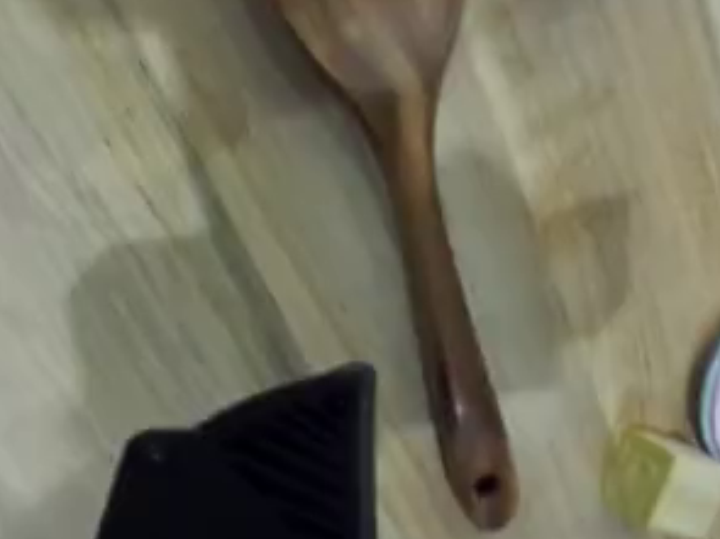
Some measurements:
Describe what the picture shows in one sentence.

A brown wooden utensil with a hole in its handle lies on a light wood-grain surface, with a black gripper finger at the bottom and a green and white block-like object beside a partly visible round-edged object at the right.

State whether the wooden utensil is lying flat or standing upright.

lying flat

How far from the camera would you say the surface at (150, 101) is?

26.0cm

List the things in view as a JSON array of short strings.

["brown wooden utensil", "black gripper finger", "green and white block-like object", "round-edged object with a dark rim", "light wood-grain surface"]

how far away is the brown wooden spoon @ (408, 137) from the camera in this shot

27.3cm

